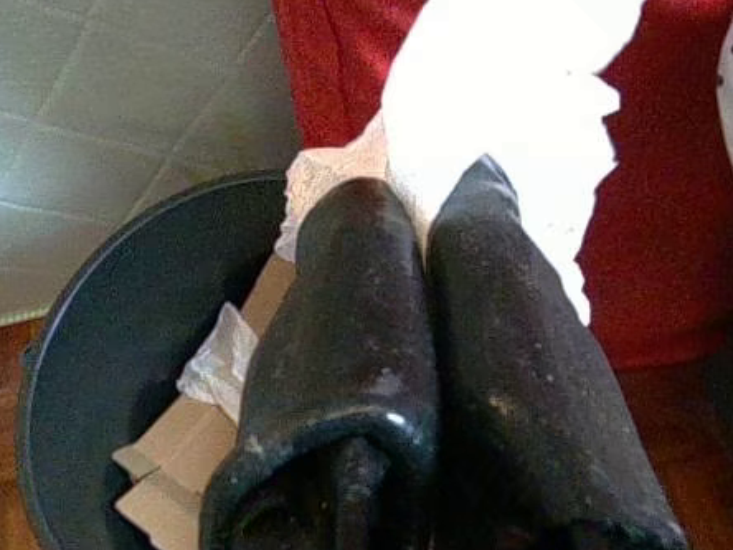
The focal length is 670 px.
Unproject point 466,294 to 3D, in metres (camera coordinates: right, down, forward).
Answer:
(0.009, 0.002, 0.062)

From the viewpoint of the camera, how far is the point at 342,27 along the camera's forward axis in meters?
0.308

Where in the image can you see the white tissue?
[520,61]

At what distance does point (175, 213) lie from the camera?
438 mm

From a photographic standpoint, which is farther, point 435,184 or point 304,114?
point 304,114

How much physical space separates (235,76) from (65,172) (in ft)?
0.555

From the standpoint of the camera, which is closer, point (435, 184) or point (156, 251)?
point (435, 184)

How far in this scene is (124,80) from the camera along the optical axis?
467 mm

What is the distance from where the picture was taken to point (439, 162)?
0.268 feet

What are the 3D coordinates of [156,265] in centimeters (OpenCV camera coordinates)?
(-14.5, -0.7, 46.2)

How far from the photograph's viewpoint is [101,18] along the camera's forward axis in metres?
0.417

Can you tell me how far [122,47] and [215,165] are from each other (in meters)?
0.156

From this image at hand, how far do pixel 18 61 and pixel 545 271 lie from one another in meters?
0.461

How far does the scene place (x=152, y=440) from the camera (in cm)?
49.3

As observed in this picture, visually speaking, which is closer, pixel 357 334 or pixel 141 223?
pixel 357 334

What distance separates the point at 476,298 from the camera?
0.200 ft

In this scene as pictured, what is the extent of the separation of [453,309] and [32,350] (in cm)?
40.8

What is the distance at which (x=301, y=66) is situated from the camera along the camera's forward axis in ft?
1.170
